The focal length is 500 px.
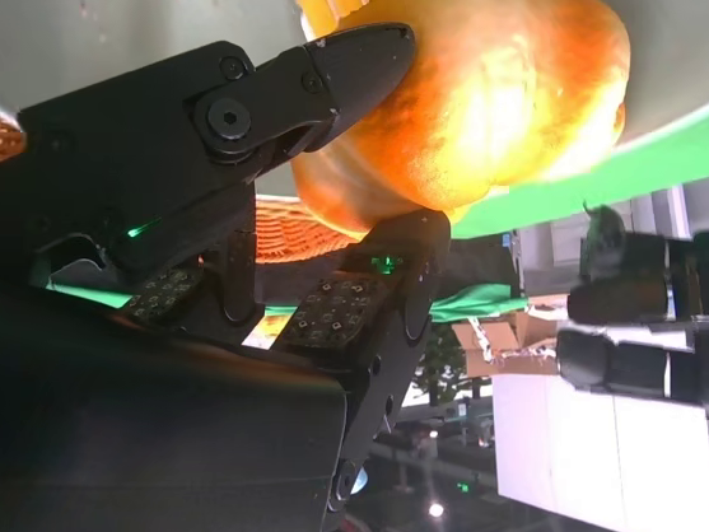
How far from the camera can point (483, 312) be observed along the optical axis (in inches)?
46.48

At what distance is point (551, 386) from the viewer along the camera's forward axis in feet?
7.34

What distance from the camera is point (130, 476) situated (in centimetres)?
5.2

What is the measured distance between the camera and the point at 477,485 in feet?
15.34

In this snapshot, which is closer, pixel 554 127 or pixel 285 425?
pixel 285 425

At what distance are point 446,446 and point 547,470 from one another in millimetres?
2733

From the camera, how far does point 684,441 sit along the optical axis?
6.040 feet

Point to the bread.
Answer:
(499,91)

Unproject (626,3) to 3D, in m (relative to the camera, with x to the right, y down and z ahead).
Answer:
(0.088, -0.085, 0.155)

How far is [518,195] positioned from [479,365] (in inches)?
73.28

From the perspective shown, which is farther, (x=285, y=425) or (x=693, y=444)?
(x=693, y=444)

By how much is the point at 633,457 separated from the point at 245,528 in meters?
2.33

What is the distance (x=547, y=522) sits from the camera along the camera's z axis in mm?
4247

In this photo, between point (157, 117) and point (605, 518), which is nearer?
point (157, 117)

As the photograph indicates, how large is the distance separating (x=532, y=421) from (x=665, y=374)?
230.4 cm

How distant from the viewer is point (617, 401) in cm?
201.7

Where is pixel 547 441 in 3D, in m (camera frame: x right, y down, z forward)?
(0.880, 0.796, 2.263)

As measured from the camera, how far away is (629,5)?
0.15 m
